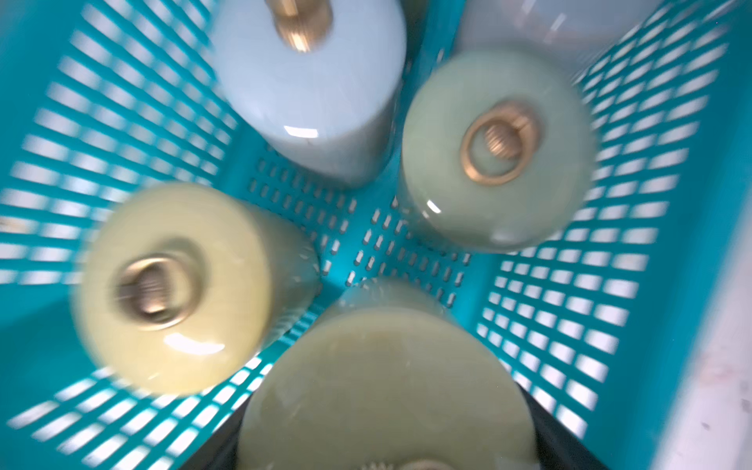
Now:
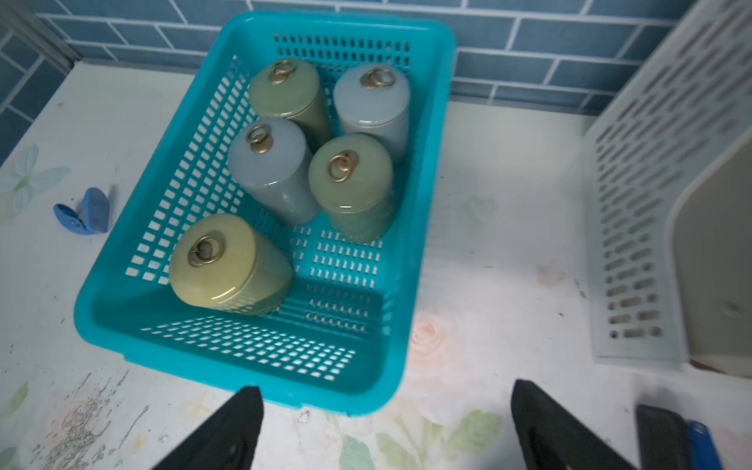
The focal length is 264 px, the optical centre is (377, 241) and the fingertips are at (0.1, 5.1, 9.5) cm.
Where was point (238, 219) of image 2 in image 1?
[232, 203]
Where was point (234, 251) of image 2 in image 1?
[224, 301]
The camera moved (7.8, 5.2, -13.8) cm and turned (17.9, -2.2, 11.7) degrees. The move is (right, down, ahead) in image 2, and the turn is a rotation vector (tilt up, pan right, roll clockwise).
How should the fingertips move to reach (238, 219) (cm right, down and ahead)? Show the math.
In image 1: (232, 203)
Lens distortion: small
Without the rotation = (232, 203) rotated by (-17.9, 2.2, -11.7) degrees = (246, 315)
Parallax in y = 315 − 219 = 96 px
Pixels from centre = 315 − 241 = 74 px
Depth = (focal length × move down − pixels from centre × move ahead) / parallax = (264 × 5.2 − 74 × (-13.8)) / 96 = (1372.8 − (-1021.2)) / 96 = 2394 / 96 = 24.9 cm
Right of the camera = (x − centre x) × depth / focal length = (238 − 377) × 24.9 / 264 = -13.1 cm
Down from the camera = (y − centre y) × depth / focal length = (219 − 241) × 24.9 / 264 = -2.1 cm
Offset = (right, down, depth) − fingertips = (-13.1, -2.1, 24.9) − (0.1, 5.1, 9.5) = (-13.2, -7.2, 15.4) cm
If I closed now, would that point be between the fingertips? no
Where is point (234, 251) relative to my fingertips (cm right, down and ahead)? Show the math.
In image 1: (224, 301)
Lens distortion: small
Without the rotation = (224, 301) rotated by (-17.9, 2.2, -11.7) degrees = (241, 430)
Parallax in y = 430 − 251 = 179 px
Pixels from centre = 430 − 241 = 189 px
Depth = (focal length × move down − pixels from centre × move ahead) / parallax = (264 × 5.2 − 189 × (-13.8)) / 179 = (1372.8 − (-2608.2)) / 179 = 3981 / 179 = 22.2 cm
Right of the camera = (x − centre x) × depth / focal length = (234 − 377) × 22.2 / 264 = -12.0 cm
Down from the camera = (y − centre y) × depth / focal length = (251 − 241) × 22.2 / 264 = 0.8 cm
Offset = (right, down, depth) − fingertips = (-12.0, 0.8, 22.2) − (0.1, 5.1, 9.5) = (-12.1, -4.3, 12.7) cm
If I closed now, would that point be between the fingertips? no
